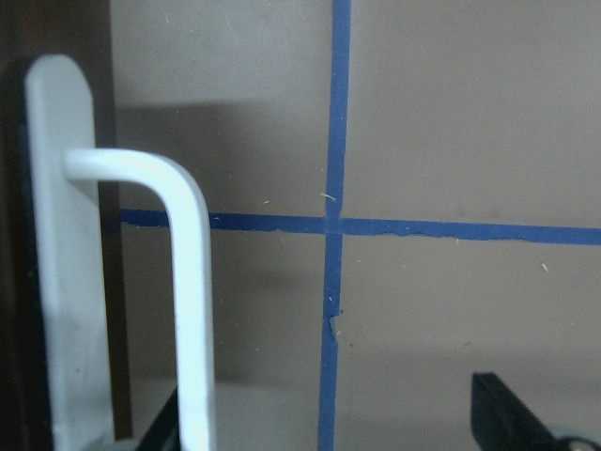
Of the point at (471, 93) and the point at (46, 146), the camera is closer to the point at (46, 146).
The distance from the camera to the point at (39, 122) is 12.9 cm.
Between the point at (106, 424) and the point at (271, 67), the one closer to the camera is the point at (106, 424).
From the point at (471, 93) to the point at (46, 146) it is 21.1 cm.
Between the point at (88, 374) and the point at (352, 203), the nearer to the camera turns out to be the point at (88, 374).
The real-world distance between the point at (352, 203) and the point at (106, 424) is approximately 16.2 cm.
